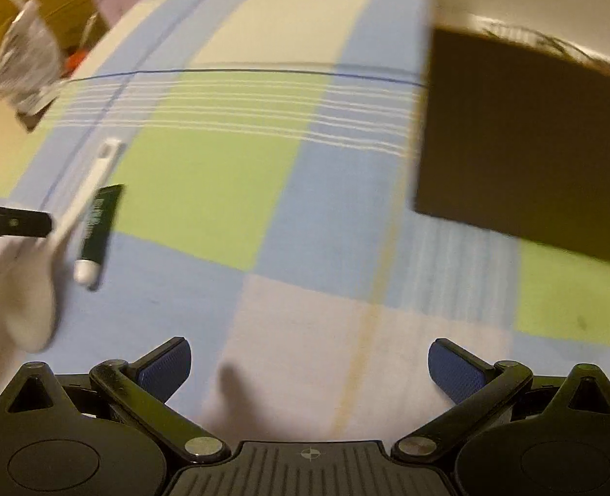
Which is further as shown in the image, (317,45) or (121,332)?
(317,45)

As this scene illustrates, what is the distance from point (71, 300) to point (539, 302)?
0.29 meters

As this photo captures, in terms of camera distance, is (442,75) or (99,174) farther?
(99,174)

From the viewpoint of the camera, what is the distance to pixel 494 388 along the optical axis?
75 millimetres

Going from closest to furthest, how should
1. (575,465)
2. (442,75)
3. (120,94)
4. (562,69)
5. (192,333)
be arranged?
(575,465), (562,69), (442,75), (192,333), (120,94)

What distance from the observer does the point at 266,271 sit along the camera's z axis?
0.20 meters

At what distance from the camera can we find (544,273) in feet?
0.55

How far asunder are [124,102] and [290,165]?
199 millimetres

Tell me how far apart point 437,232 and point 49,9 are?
1251mm

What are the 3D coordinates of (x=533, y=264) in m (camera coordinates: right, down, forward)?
(0.126, 0.008, 0.173)

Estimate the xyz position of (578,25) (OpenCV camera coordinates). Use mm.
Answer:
(256, -212, 221)

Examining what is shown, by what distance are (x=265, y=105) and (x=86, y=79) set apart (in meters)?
0.26

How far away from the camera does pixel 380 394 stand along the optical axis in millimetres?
160

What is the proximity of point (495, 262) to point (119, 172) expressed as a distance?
0.884ft

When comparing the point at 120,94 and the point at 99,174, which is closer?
the point at 99,174

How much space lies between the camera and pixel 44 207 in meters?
0.26

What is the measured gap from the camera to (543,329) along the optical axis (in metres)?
0.16

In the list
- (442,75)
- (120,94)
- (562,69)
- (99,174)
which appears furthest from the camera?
(120,94)

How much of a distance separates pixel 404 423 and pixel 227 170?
185 mm

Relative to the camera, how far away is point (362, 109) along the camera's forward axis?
0.24m

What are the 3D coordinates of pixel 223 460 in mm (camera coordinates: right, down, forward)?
(-14, 37, 55)

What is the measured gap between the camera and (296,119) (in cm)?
24.7

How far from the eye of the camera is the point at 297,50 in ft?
0.93
